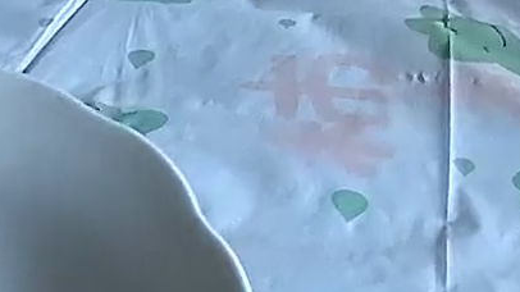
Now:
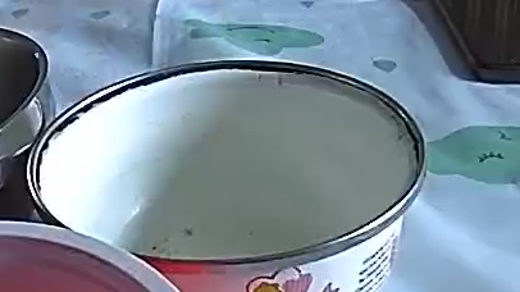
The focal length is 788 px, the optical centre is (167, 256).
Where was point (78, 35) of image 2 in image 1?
out of view
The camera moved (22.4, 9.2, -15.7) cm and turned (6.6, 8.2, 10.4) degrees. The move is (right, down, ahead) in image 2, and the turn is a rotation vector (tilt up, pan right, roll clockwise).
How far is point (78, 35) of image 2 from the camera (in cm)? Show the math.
Match in image 1: out of view, so can't triangulate
Depth: about 40.9 cm
